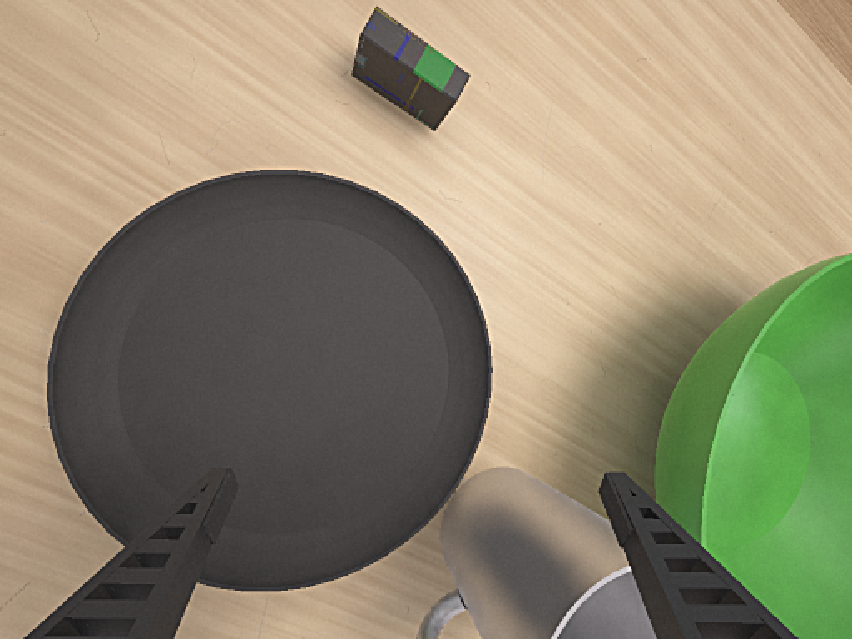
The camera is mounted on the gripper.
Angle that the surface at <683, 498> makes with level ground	75°
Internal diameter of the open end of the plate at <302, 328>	19.0 centimetres
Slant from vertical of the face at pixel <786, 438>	90°
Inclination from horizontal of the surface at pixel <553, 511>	87°
